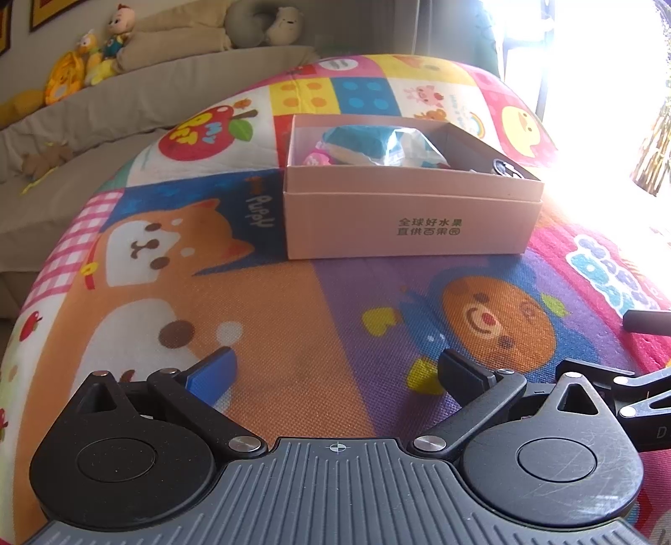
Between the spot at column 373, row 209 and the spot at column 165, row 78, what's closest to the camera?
spot at column 373, row 209
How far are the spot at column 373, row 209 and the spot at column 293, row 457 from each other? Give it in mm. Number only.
165
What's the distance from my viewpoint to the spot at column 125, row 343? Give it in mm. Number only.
152
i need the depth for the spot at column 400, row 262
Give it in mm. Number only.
222
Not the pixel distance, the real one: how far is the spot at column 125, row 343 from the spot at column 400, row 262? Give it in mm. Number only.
191
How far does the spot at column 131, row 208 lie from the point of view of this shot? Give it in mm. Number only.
281
